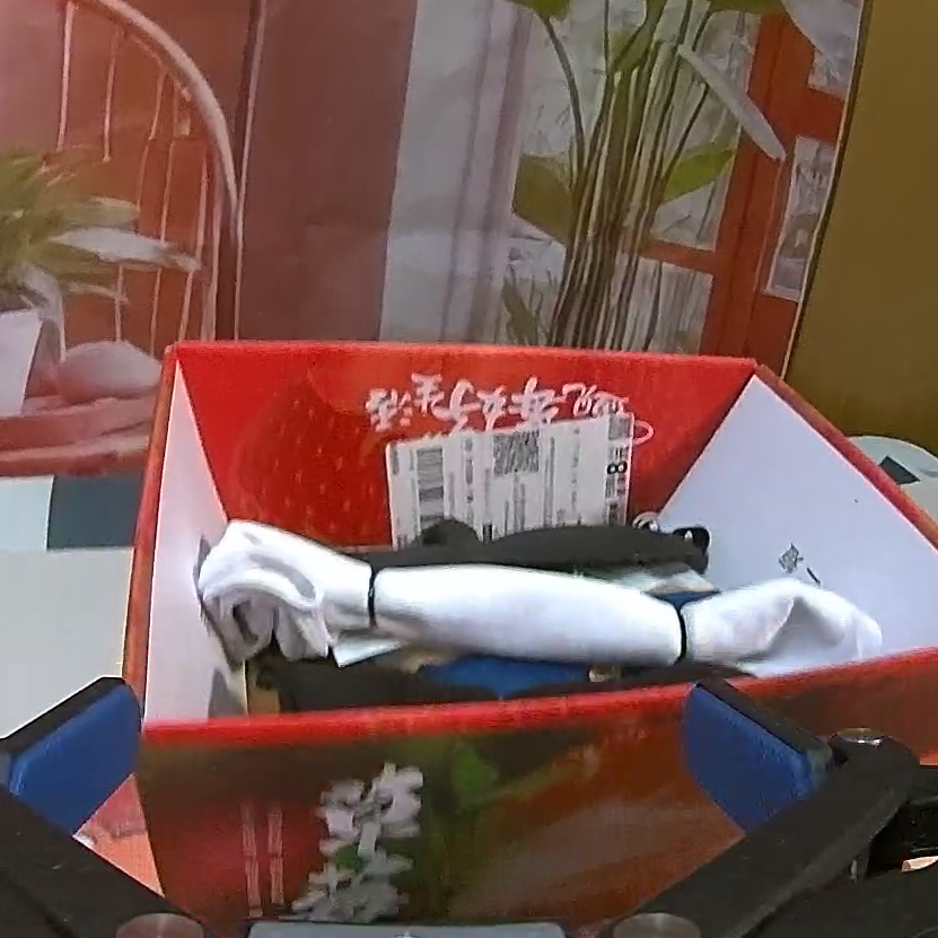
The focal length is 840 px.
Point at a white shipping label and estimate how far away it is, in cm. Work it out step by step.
Pixel: (508, 481)
Endpoints: (388, 493), (629, 467)
Span in pixels = √((629 - 388)² + (493 - 467)²) = 242 px
Physical span ≈ 13.1 cm
Distance = focal length × physical span / span in pixels = 840 × 13.1 / 242 = 45.5 cm
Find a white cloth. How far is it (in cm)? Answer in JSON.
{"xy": [269, 588], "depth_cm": 29.6}
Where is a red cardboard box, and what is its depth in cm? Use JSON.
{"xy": [470, 812], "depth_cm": 21.5}
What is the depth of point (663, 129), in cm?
60.2
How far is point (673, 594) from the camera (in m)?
0.333
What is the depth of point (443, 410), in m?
0.406
